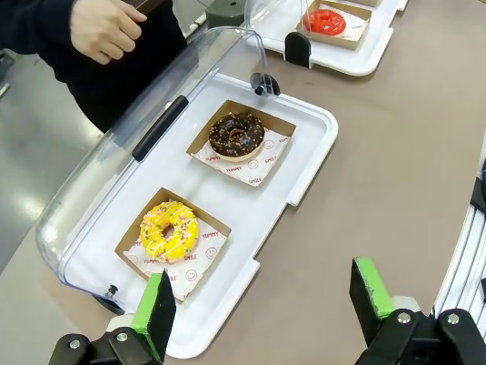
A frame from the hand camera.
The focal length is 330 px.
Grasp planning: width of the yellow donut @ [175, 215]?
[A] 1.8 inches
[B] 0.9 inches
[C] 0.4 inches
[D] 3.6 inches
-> [D] 3.6 inches
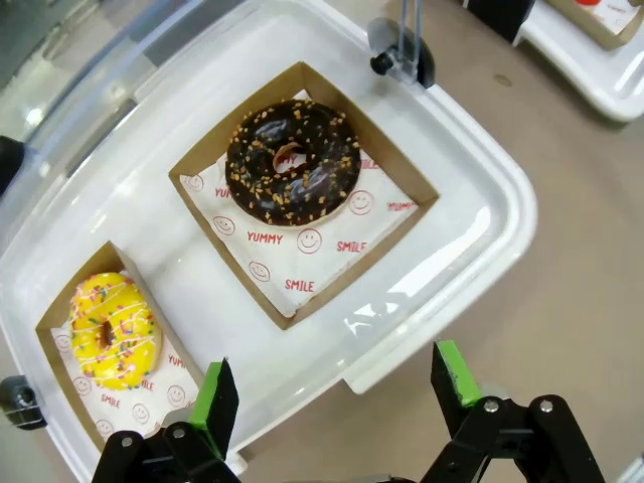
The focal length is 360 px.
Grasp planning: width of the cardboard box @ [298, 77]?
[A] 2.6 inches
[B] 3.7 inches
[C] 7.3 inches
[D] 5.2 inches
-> [D] 5.2 inches
